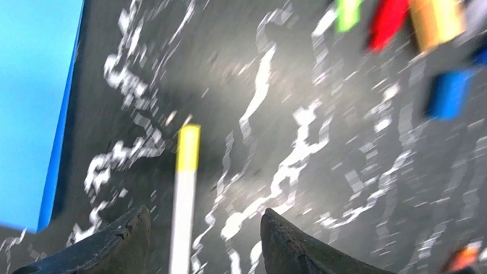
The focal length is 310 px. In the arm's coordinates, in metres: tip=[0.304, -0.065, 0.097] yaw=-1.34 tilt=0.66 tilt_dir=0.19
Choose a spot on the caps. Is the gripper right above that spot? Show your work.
Caps: at (438, 23)
Spot straight below the gripper: (201, 177)
Gap right in the image ≈ 0.143 m
Gap up in the image ≈ 0.101 m
Image right, in the arm's axes = (cos(yaw), sin(yaw)) = (cos(-1.34), sin(-1.34)) = (0.229, -0.973)
Image up, in the arm's axes = (-sin(yaw), cos(yaw)) = (0.973, 0.229)
Move = gap right × image right + gap up × image up = 0.143 × (0.229, -0.973) + 0.101 × (0.973, 0.229) = (0.131, -0.116) m
New position = tip + move = (0.304, -0.065) + (0.131, -0.116) = (0.435, -0.181) m
Distance to move = √(0.131² + (-0.116)²) = 0.175 m
Lined up (within 0.02 m)? 0.175 ≥ 0.02, so no
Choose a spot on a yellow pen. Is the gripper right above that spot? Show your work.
Yellow pen: at (183, 205)
Spot straight below the gripper: (201, 177)
Gap right in the image ≈ -0.014 m
Gap up in the image ≈ -0.019 m
Image right, in the arm's axes = (cos(yaw), sin(yaw)) = (cos(-1.34), sin(-1.34)) = (0.229, -0.973)
Image up, in the arm's axes = (-sin(yaw), cos(yaw)) = (0.973, 0.229)
Move = gap right × image right + gap up × image up = -0.014 × (0.229, -0.973) + (-0.019) × (0.973, 0.229) = (-0.022, 0.009) m
New position = tip + move = (0.304, -0.065) + (-0.022, 0.009) = (0.282, -0.056) m
Distance to move = √((-0.022)² + 0.009²) = 0.024 m
Lined up (within 0.02 m)? 0.024 ≥ 0.02, so no
